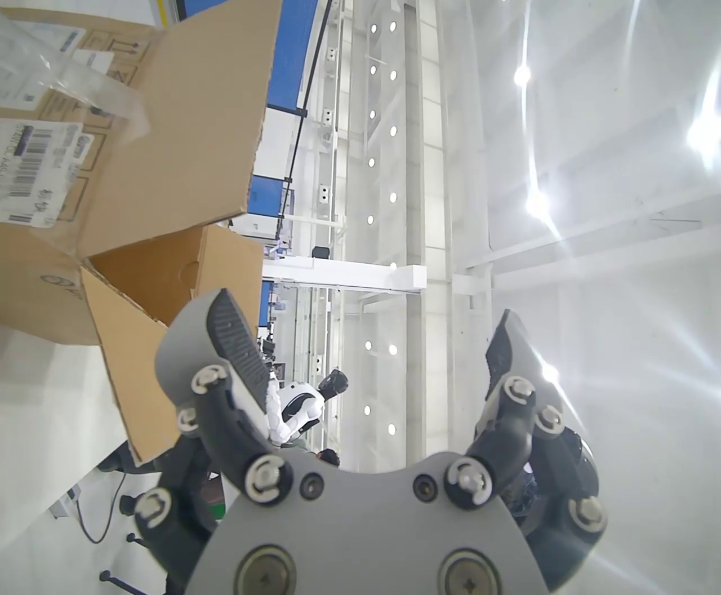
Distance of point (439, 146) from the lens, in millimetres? around 5203 mm
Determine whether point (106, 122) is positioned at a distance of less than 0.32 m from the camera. yes
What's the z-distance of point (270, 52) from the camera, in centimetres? around 16.1 cm
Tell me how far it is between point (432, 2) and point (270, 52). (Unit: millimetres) around 7652 mm
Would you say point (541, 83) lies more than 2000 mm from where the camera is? yes
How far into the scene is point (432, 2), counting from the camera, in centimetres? around 498.8 cm
